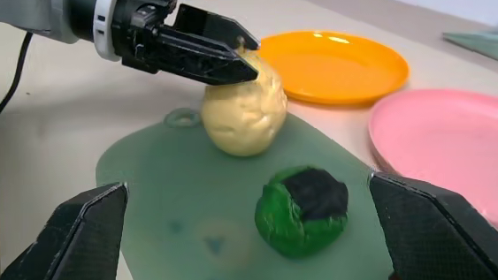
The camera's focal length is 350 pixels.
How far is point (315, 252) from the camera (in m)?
0.233
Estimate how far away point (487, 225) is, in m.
0.067
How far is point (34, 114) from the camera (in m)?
0.368
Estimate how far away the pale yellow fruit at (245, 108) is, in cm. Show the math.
Physical size: about 7.3 cm
Edges: (212, 140), (279, 77)
Size in the image = sqrt((279 - 212)^2 + (140 - 77)^2) = 92 px
Depth = focal length * physical size / size in the image = 350 * 7.3 / 92 = 27.8 cm
